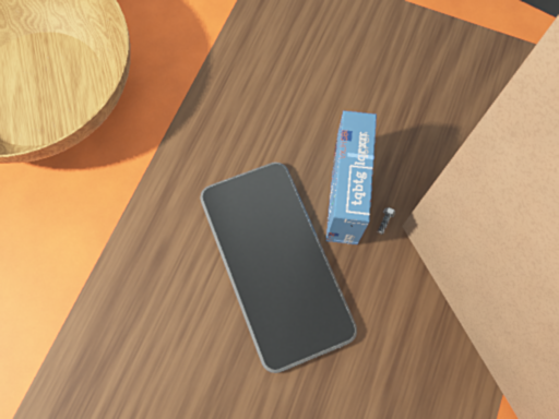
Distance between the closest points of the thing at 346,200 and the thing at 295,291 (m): 0.006
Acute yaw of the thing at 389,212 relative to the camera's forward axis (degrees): 26
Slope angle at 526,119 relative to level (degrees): 90
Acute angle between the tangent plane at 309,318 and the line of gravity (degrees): 90
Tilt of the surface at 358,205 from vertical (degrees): 90
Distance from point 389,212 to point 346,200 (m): 0.068
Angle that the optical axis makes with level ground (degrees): 71
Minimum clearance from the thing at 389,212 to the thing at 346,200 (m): 0.015
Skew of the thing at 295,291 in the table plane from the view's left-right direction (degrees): 68
